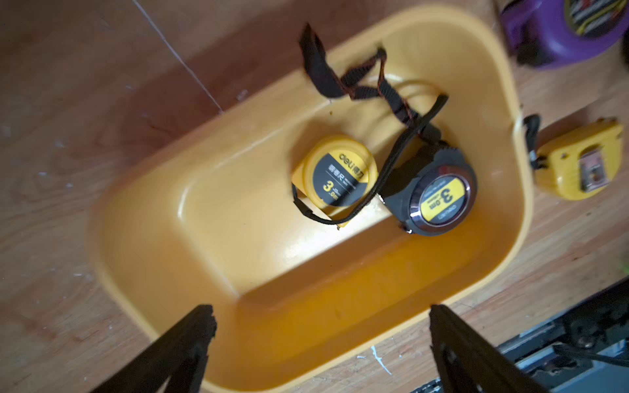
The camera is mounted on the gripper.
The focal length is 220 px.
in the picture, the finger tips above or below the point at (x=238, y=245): below
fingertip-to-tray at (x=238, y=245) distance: 122 mm
